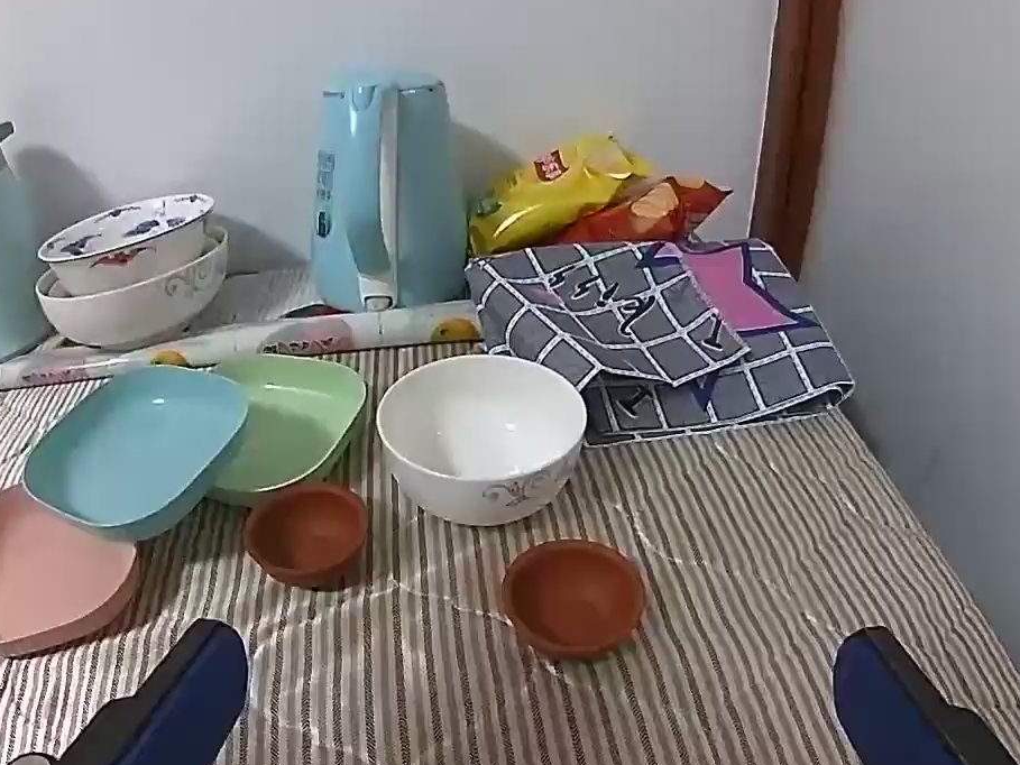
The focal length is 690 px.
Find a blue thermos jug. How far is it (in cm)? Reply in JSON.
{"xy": [387, 236], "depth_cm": 54.2}
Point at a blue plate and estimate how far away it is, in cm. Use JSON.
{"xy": [125, 463], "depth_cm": 38.8}
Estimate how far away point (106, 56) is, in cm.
52.1
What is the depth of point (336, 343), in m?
0.55
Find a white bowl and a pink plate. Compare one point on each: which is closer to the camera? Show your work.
White bowl: at (480, 439), depth ≈ 44.9 cm
Pink plate: at (37, 580), depth ≈ 34.4 cm
Depths: 34.4 < 44.9
Answer: pink plate
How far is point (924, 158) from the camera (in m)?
0.51
